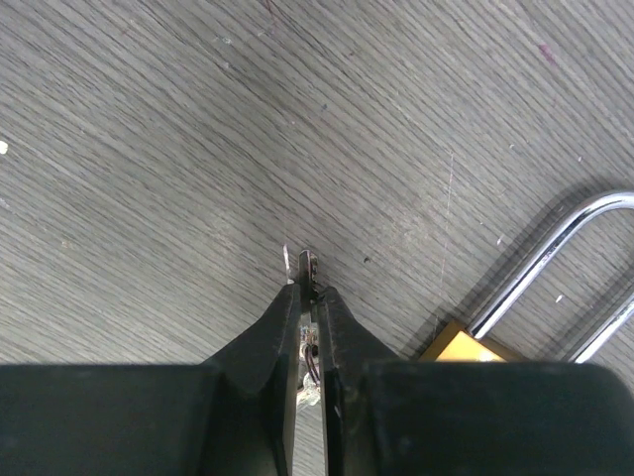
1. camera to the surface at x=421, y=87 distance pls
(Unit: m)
0.129 meters
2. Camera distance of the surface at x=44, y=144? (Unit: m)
0.130 meters
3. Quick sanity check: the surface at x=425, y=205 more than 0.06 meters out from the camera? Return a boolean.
true
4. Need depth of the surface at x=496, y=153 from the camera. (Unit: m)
0.136 meters
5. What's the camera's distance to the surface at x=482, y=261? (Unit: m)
0.149 meters
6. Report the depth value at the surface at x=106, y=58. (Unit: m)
0.123 meters
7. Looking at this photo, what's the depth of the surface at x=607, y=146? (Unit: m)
0.137 meters
